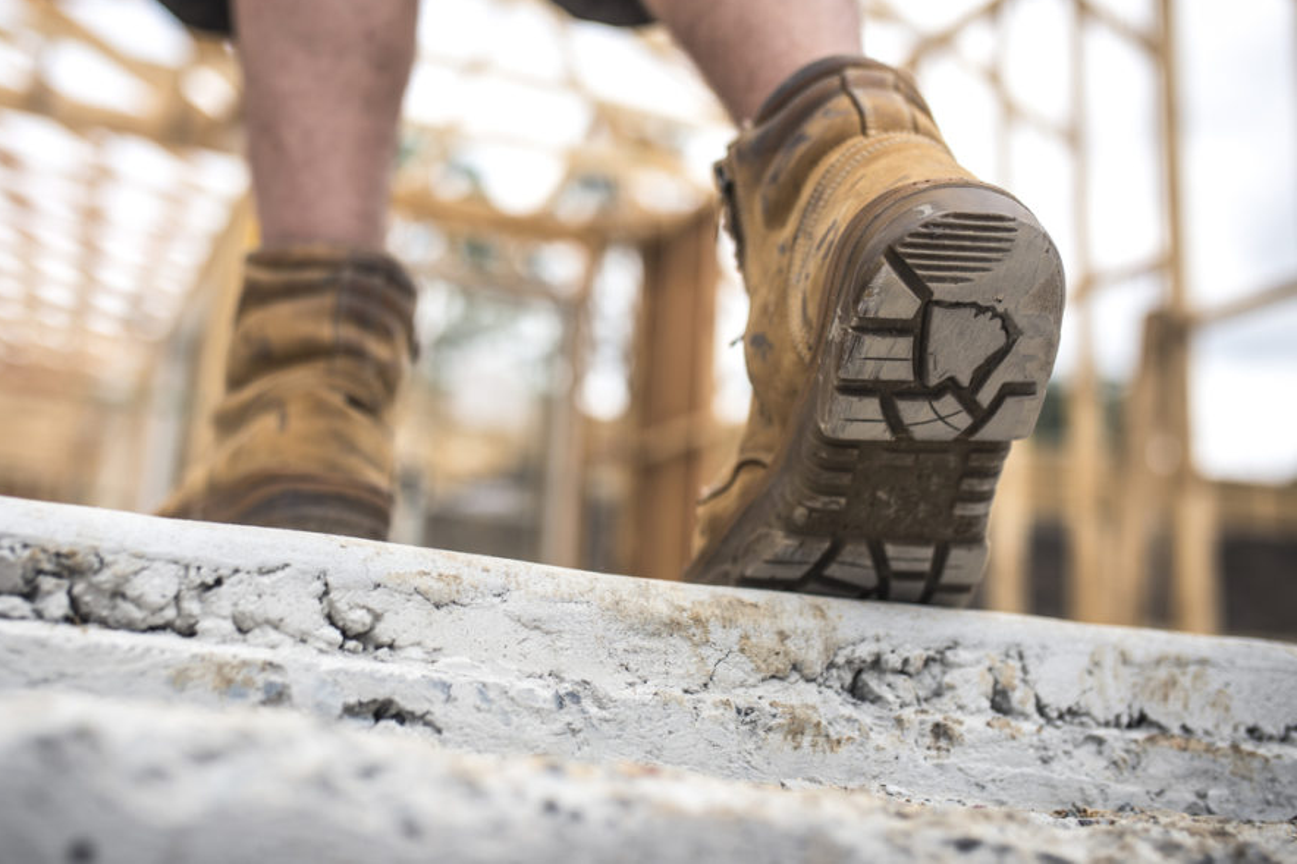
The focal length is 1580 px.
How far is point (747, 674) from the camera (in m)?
0.712
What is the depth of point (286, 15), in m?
0.897
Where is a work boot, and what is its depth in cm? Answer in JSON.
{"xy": [872, 346], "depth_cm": 67.5}
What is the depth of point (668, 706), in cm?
68.8
